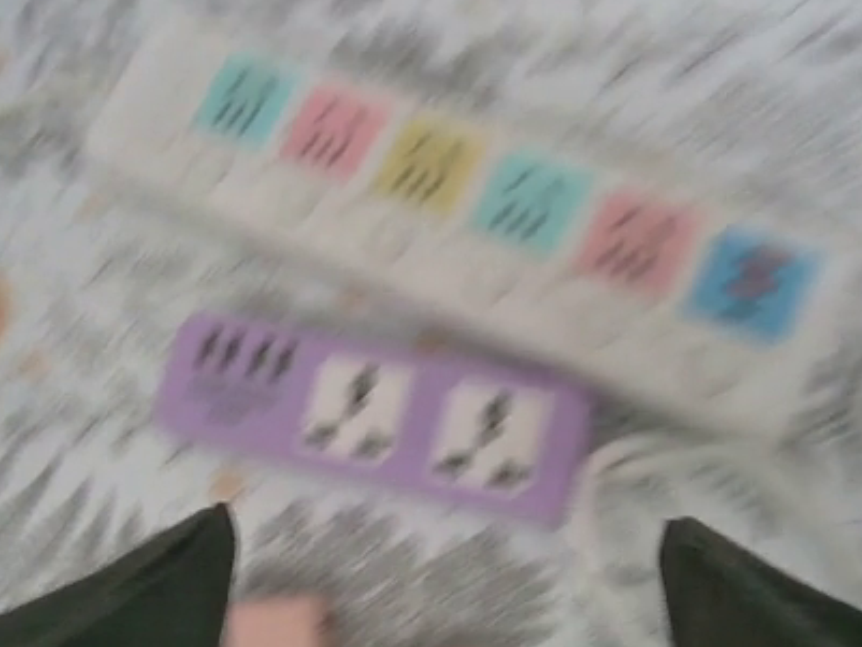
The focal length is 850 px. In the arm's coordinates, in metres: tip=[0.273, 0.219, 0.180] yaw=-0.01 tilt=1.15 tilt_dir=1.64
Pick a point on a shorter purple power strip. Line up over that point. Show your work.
Shorter purple power strip: at (448, 428)
Going straight down, the gripper lands at: (531, 600)
Offset right in the picture ≈ -0.025 m
Offset up in the picture ≈ 0.057 m
Picture right, in the arm's axes = (cos(yaw), sin(yaw)) = (cos(-0.01), sin(-0.01)) = (1.000, -0.010)
Picture up, in the arm's axes = (-sin(yaw), cos(yaw)) = (0.010, 1.000)
Move = offset right * picture right + offset up * picture up = -0.025 * (1.000, -0.010) + 0.057 * (0.010, 1.000) = (-0.024, 0.057) m
Target = tip + move = (0.273, 0.219) + (-0.024, 0.057) = (0.249, 0.276) m
Distance to move = sqrt((-0.024)^2 + 0.057^2) = 0.062 m
Lined up to begin with (within 0.02 m)? 0.062 >= 0.02, so no
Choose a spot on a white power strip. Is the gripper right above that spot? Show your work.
White power strip: at (568, 256)
Going straight down, the gripper lands at: (531, 600)
Offset right in the picture ≈ 0.020 m
Offset up in the picture ≈ 0.117 m
Picture right, in the arm's axes = (cos(yaw), sin(yaw)) = (cos(-0.01), sin(-0.01)) = (1.000, -0.010)
Picture up, in the arm's axes = (-sin(yaw), cos(yaw)) = (0.010, 1.000)
Move = offset right * picture right + offset up * picture up = 0.020 * (1.000, -0.010) + 0.117 * (0.010, 1.000) = (0.021, 0.117) m
Target = tip + move = (0.273, 0.219) + (0.021, 0.117) = (0.294, 0.336) m
Distance to move = sqrt(0.021^2 + 0.117^2) = 0.119 m
Lined up (within 0.02 m)? 0.119 >= 0.02, so no
